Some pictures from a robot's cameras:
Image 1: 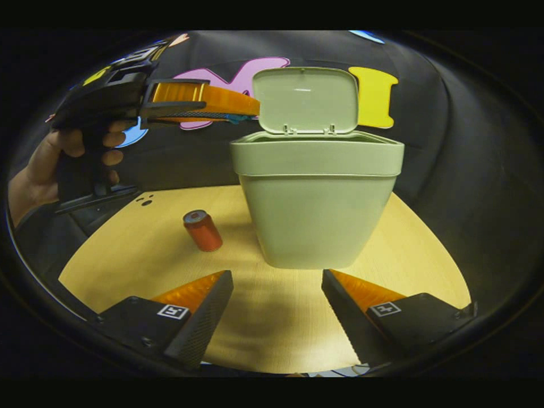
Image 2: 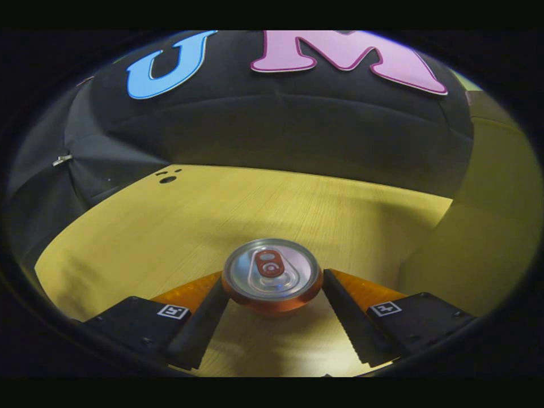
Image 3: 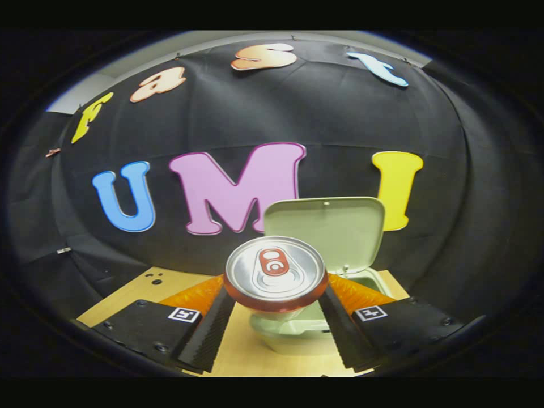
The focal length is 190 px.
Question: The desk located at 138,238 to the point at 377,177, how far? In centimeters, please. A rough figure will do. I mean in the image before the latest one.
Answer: around 60 centimeters

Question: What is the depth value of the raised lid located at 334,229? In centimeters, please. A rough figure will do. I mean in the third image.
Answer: around 29 centimeters

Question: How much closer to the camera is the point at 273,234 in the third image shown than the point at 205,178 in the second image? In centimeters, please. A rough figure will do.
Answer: 22 centimeters

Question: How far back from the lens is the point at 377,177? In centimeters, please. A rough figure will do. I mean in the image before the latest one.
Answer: around 42 centimeters

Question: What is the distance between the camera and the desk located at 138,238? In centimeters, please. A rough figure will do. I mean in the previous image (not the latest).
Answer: around 29 centimeters

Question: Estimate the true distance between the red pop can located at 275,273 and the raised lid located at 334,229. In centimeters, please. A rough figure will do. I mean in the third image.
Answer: around 22 centimeters

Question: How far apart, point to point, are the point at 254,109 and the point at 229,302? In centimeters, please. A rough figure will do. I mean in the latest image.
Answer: around 45 centimeters

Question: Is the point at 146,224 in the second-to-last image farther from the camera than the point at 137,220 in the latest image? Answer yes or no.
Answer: no

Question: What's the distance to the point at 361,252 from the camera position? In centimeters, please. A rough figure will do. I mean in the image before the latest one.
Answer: around 25 centimeters

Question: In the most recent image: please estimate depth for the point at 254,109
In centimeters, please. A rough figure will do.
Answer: around 39 centimeters

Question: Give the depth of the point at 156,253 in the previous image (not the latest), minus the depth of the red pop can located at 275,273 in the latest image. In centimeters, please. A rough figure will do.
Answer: 16 centimeters

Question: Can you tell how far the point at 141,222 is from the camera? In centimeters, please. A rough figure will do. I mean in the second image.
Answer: around 33 centimeters

